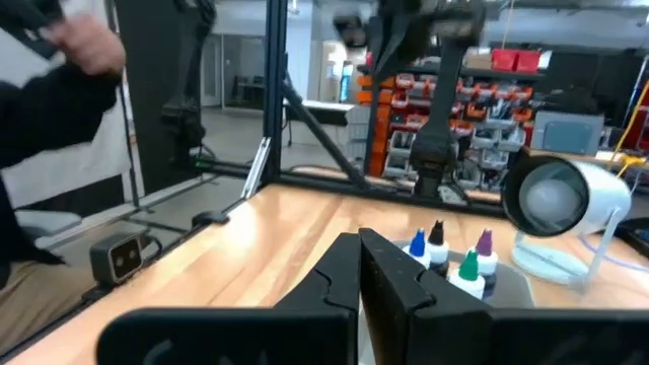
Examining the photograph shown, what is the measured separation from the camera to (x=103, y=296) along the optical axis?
1.189 ft

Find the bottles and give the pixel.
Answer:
(445,252)

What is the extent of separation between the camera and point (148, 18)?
2413 mm

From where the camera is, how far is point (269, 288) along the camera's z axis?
401 millimetres

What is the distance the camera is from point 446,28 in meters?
0.351

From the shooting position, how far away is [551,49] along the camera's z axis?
3.757m

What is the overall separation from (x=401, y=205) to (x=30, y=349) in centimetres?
60.9

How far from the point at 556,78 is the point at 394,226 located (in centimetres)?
404.3

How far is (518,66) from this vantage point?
2020mm

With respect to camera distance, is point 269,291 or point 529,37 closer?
point 269,291

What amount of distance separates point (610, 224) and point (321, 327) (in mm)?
537

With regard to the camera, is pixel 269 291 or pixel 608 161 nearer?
pixel 269 291

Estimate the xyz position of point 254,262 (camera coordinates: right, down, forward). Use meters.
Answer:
(-0.099, 0.108, 0.455)

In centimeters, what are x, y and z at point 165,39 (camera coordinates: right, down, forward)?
(-127.3, -115.5, 260.0)

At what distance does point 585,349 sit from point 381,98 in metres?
2.610

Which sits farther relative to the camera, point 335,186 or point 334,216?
point 335,186

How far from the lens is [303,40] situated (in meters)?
4.417

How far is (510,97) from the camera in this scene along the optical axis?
2.034 metres
